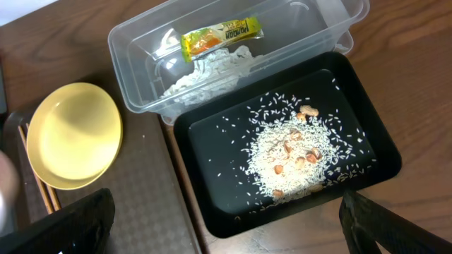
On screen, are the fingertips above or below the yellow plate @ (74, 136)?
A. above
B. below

B

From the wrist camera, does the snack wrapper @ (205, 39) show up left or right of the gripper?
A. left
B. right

A

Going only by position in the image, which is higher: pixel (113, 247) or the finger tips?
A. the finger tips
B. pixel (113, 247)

A

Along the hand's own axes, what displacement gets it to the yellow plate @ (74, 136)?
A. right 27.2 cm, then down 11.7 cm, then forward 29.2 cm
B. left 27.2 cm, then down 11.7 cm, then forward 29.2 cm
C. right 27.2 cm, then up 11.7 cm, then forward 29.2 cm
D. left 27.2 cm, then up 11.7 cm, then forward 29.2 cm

B

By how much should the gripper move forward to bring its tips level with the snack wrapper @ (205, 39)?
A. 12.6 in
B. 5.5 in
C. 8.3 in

A

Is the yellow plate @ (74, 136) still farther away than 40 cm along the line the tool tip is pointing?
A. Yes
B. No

B

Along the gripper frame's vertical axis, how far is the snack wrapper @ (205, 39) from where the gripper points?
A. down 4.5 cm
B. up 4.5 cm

B

